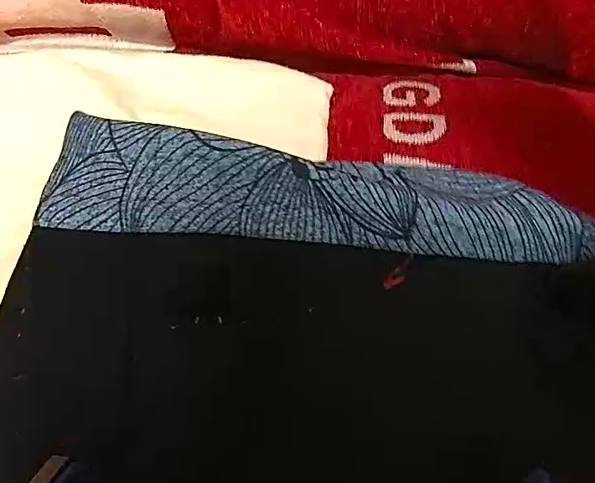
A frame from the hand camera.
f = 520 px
the black pants seen at (298, 394) depth: 15 centimetres
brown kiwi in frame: false
